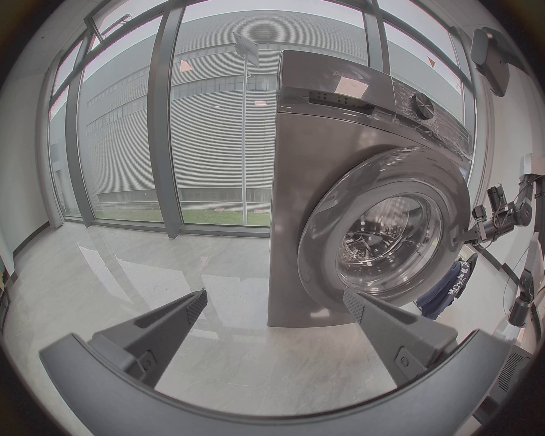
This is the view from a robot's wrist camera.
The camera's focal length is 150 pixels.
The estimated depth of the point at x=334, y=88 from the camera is 7.0 in.
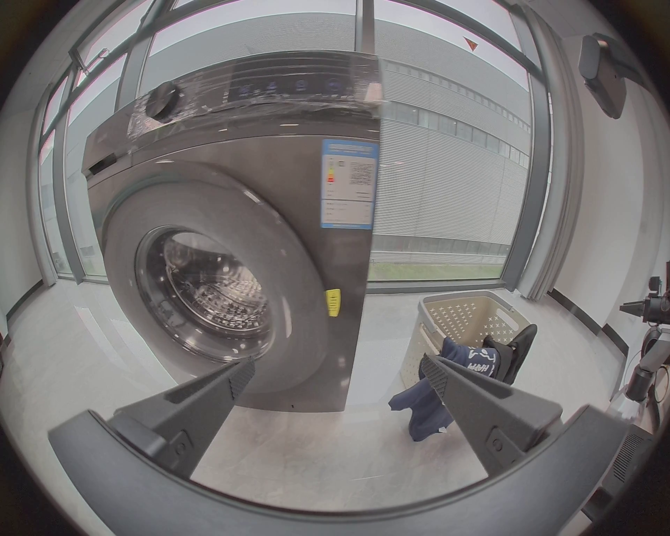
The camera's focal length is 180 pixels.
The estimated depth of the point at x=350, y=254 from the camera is 10.0 in.
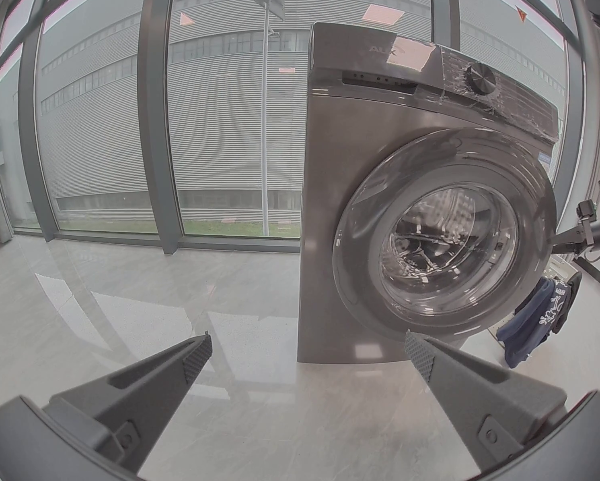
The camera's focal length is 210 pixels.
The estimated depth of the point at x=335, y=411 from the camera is 19.3 in.
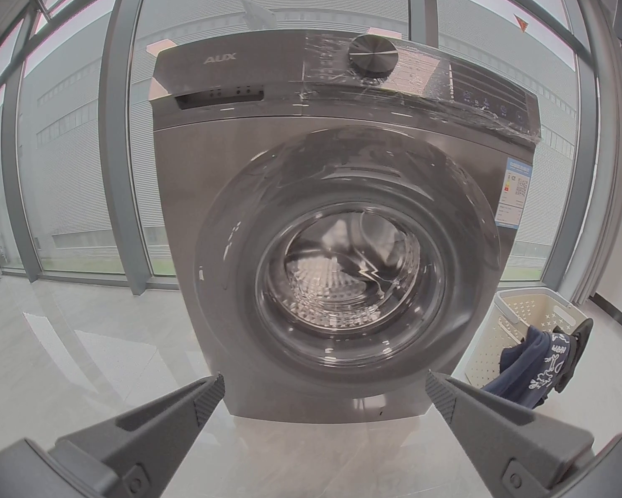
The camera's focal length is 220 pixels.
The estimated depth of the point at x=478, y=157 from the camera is 9.8 in.
